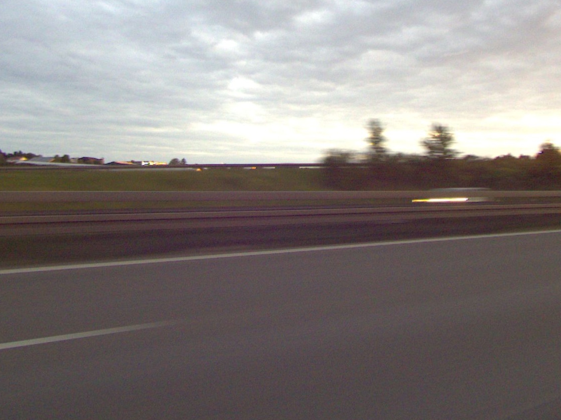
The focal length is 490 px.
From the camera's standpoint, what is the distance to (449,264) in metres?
8.81

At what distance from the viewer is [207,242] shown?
1068 centimetres

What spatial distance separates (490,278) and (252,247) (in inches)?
179

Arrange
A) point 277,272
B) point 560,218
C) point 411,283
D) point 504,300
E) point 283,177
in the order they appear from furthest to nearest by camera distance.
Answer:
1. point 283,177
2. point 560,218
3. point 277,272
4. point 411,283
5. point 504,300

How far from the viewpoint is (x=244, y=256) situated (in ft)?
30.0

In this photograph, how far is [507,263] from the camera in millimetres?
8828

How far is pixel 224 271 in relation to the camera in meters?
7.83

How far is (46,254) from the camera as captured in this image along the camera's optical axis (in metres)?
8.69

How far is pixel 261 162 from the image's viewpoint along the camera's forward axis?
4973 cm

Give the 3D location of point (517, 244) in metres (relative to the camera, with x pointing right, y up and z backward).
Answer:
(5.47, -0.74, -11.55)

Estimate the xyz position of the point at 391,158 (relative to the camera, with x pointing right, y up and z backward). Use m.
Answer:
(12.11, 5.39, -53.61)

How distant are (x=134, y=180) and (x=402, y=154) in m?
30.8

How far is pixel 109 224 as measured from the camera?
29.5 ft

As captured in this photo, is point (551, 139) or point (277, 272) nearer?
point (277, 272)

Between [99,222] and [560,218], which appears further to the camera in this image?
[560,218]

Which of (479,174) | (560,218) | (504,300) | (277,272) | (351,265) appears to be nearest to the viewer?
(504,300)

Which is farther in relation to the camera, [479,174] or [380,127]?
[479,174]

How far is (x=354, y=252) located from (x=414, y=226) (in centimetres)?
487

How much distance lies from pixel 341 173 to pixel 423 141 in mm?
13019

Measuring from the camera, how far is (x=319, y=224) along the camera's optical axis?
1434cm

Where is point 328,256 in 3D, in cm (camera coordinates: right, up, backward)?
(92, -84, -944)

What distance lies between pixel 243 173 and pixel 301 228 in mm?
31643

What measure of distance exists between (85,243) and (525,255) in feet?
29.9
